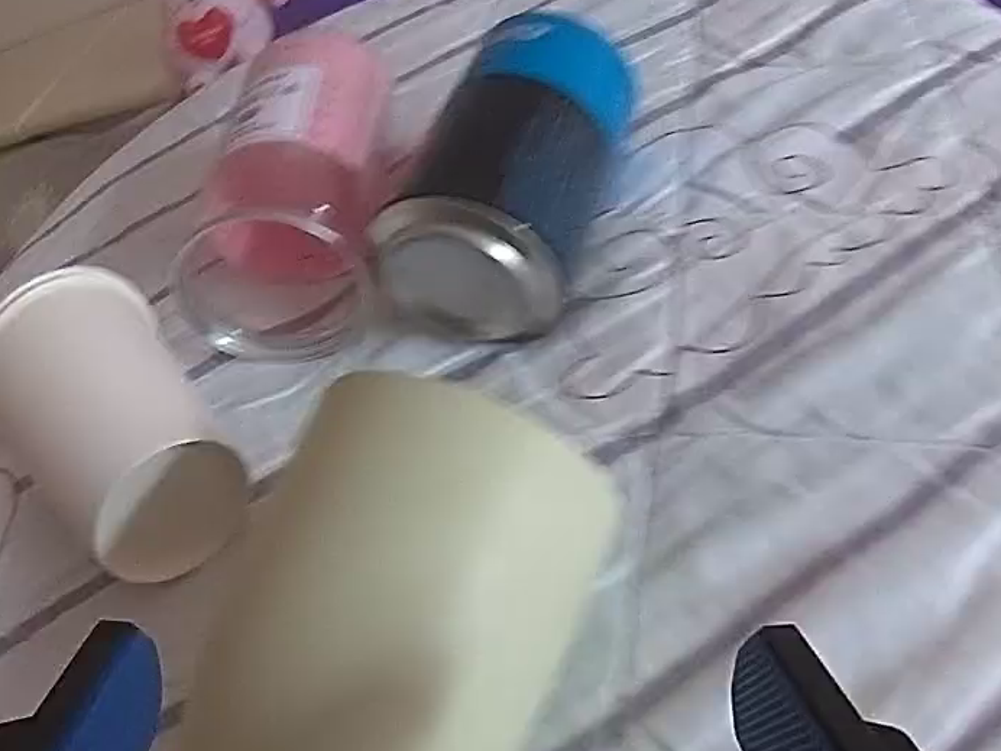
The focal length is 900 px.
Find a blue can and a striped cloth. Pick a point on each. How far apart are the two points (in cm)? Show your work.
Blue can: pixel (478, 246), depth ≈ 25.4 cm
Striped cloth: pixel (912, 350), depth ≈ 23.1 cm
Offset in the image plane ≈ 12.8 cm
Depth offset = 25.4 - 23.1 = 2.3 cm
Distance = sqrt(offset in the image plane^2 + depth offset^2) = sqrt(12.8^2 + 2.3^2) = 13.0 cm
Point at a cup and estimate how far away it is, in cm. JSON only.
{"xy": [77, 384], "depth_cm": 25.3}
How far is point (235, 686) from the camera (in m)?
0.176
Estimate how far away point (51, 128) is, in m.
1.252
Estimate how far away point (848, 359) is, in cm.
23.7
